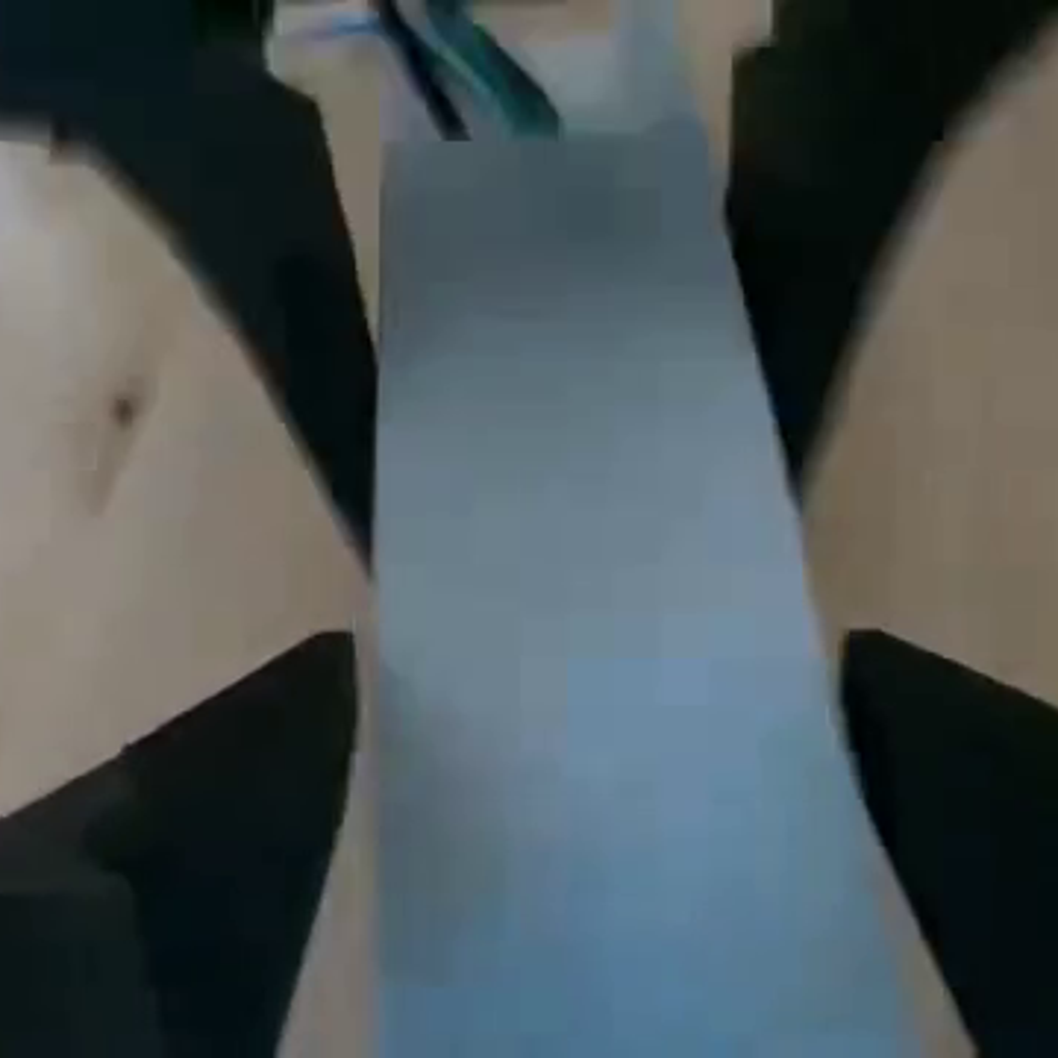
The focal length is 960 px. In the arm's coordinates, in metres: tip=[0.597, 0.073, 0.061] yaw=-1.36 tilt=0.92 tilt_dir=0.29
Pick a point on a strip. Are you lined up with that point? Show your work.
Strip: at (565, 592)
Where the gripper would land, going straight down: (615, 695)
Offset right in the image ≈ -0.005 m
Offset up in the image ≈ 0.011 m
Image right, in the arm's axes = (cos(yaw), sin(yaw)) = (cos(-1.36), sin(-1.36)) = (0.209, -0.978)
Image up, in the arm's axes = (-sin(yaw), cos(yaw)) = (0.978, 0.209)
Move = offset right × image right + offset up × image up = -0.005 × (0.209, -0.978) + 0.011 × (0.978, 0.209) = (0.010, 0.007) m
Target = tip + move = (0.597, 0.073) + (0.010, 0.007) = (0.607, 0.080) m
Length of the move = √(0.010² + 0.007²) = 0.012 m
Lined up (within 0.02 m)? 0.012 < 0.02, so yes
